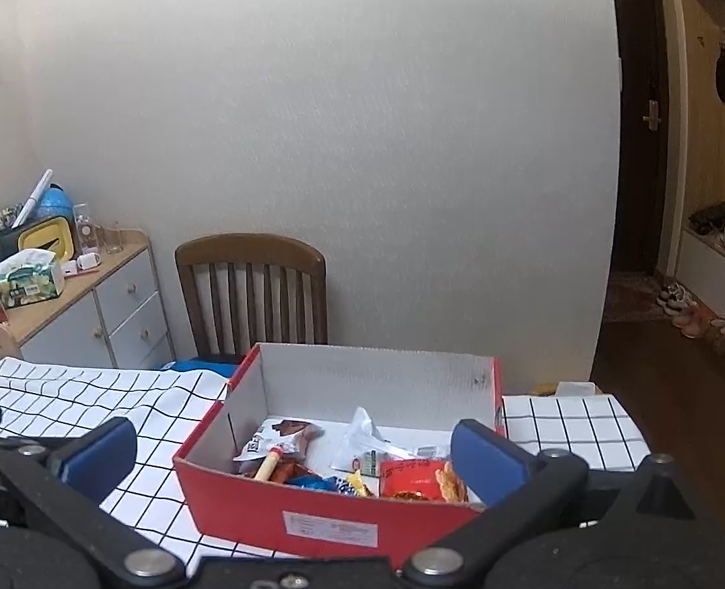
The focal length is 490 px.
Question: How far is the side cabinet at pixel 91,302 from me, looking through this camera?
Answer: 99.2 centimetres

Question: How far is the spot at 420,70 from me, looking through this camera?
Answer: 106.8 centimetres

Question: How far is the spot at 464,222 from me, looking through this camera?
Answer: 121.2 centimetres

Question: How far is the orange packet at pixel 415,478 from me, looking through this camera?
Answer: 41.3 centimetres

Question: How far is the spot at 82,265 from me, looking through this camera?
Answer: 106.9 centimetres

